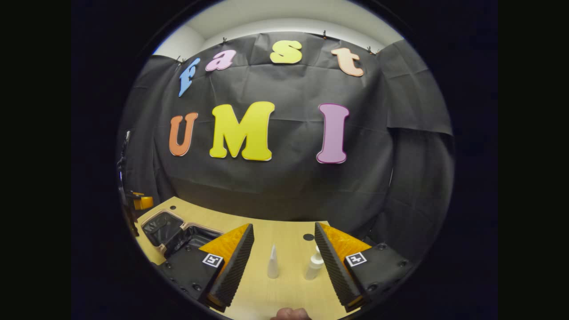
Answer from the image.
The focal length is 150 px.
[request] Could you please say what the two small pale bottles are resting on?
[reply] The two bottles are on the light wooden table.
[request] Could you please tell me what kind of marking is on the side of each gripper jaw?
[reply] A black-and-white square tag
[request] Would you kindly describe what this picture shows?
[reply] A fisheye view shows a gripper with two jaws over a wooden table holding a couple of pale bottles, with colourful letters hanging on a dark cloth behind.
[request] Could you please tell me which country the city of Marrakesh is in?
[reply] Morocco
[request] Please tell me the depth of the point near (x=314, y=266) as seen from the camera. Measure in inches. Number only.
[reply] 13.9
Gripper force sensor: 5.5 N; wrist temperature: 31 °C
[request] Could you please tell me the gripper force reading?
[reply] The gripper force reading is 5.5 N.
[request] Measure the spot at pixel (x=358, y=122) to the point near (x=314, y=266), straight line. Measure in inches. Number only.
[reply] 30.0
